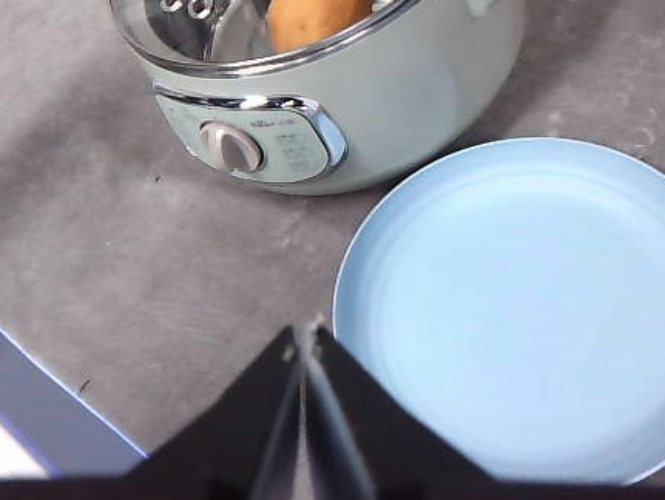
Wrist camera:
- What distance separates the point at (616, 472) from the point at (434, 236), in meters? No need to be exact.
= 0.16
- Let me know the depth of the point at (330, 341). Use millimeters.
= 125
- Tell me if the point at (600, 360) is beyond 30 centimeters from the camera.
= Yes
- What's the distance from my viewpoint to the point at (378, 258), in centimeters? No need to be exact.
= 42
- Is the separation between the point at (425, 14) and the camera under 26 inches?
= Yes
